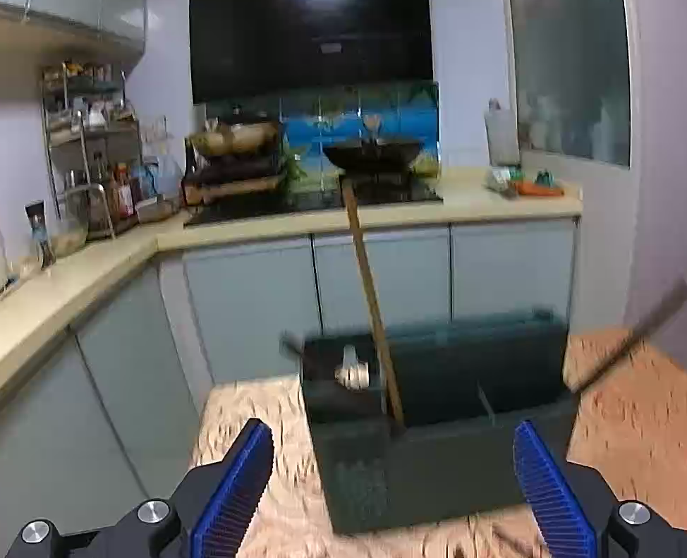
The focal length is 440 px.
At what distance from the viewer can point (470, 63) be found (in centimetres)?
148.2

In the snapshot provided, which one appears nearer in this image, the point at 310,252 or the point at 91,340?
the point at 91,340

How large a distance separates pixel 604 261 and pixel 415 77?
0.89 m

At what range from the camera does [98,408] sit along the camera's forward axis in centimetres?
76.0

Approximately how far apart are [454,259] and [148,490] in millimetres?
993

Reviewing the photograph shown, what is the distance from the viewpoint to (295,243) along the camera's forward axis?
113.7cm

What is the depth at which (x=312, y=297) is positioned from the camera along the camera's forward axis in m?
1.19

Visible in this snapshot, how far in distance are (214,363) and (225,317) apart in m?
0.16

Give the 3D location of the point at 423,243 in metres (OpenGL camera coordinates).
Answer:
(0.211, 0.095, -1.140)

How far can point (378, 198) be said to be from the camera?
1253mm

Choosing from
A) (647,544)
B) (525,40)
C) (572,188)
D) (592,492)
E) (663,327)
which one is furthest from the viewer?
(525,40)

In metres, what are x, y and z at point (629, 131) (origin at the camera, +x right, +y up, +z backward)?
(0.650, 0.363, -0.812)

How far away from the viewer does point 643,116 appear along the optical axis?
0.75 metres

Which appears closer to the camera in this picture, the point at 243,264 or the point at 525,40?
the point at 243,264

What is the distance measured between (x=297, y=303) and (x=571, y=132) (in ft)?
3.12

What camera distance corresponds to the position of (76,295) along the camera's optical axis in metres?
0.73

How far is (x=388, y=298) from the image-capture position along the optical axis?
3.911 ft

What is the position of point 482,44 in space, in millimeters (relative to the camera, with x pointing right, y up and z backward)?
(508, 927, -1454)

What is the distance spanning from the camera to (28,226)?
3.183ft

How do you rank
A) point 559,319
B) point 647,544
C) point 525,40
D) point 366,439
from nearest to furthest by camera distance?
point 647,544 < point 366,439 < point 559,319 < point 525,40

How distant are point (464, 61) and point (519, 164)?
0.45 metres

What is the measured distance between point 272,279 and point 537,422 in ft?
3.11

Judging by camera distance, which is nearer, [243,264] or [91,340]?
[91,340]
